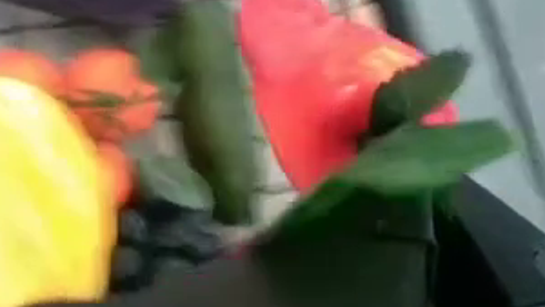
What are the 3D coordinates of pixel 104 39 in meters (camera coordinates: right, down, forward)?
(-0.084, -0.059, 0.307)

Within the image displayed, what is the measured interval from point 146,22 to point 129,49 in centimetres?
2.0

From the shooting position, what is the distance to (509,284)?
6.1 centimetres

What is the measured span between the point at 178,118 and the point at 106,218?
0.07 m

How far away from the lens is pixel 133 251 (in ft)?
0.87

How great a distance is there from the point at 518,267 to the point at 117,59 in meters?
0.23

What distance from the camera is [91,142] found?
253mm

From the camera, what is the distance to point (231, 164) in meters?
0.28

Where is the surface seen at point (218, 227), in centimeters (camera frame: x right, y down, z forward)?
(-2.4, 3.5, 28.6)

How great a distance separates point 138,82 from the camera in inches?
10.44

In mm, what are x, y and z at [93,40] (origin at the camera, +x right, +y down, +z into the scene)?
(-89, -58, 306)

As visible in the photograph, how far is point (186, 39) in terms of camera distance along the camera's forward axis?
28.4 centimetres

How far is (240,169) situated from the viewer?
0.932ft

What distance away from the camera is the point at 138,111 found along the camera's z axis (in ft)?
0.86

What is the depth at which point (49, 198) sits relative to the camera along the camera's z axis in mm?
215

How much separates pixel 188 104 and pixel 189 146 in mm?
20
